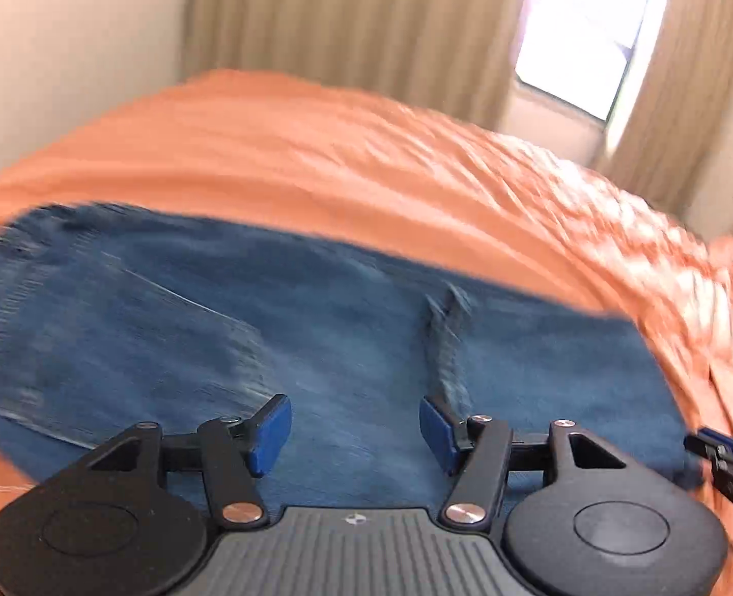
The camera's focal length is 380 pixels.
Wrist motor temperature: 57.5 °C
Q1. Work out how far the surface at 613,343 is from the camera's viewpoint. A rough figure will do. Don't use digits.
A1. Thirty-six centimetres

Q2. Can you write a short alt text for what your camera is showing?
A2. A piece of blue denim clothing lies on an orange bed cover in front of a robot gripper.

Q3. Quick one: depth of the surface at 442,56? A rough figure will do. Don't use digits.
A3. One hundred twenty-seven centimetres

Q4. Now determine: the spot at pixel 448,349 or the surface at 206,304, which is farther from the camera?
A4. The spot at pixel 448,349

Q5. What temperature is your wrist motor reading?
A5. 57.5 °C

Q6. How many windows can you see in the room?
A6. I can see one window.

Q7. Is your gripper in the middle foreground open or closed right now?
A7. It's open

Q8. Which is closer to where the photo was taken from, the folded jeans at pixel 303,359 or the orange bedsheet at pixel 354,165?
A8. The folded jeans

